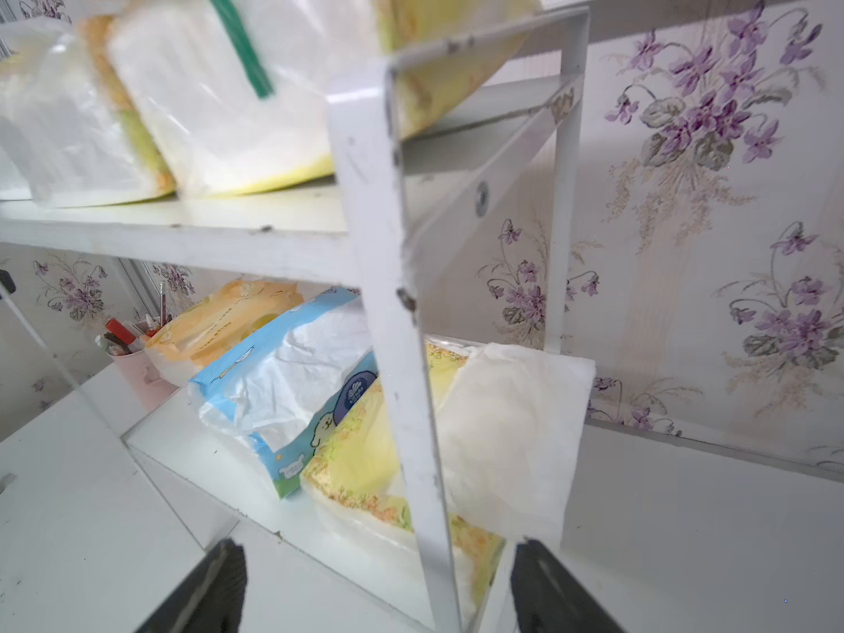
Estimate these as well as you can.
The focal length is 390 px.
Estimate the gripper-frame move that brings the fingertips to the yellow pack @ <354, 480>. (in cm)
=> Shift 1.0cm to the left, 5.9cm down and 8.3cm forward.
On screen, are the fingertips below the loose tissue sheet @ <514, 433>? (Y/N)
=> Y.
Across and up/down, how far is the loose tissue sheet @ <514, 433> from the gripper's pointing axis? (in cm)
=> Shift 7.1cm to the right and 3.9cm down.
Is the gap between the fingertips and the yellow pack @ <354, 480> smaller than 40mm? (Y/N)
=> N.
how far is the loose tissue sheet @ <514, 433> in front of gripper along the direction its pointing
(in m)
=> About 0.094m.
